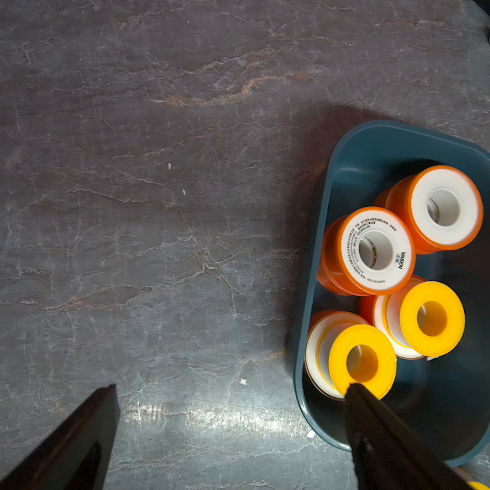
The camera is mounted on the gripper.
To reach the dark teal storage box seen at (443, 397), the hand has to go right.
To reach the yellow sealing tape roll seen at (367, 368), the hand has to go right.
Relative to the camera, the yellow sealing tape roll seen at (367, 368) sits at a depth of 22.9cm.
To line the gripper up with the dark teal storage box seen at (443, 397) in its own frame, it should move 19.4cm right and 14.1cm down.
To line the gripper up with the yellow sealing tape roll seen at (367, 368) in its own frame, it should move 11.5cm right and 10.3cm down.
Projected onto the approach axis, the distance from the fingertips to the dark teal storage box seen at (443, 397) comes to 10.1cm.
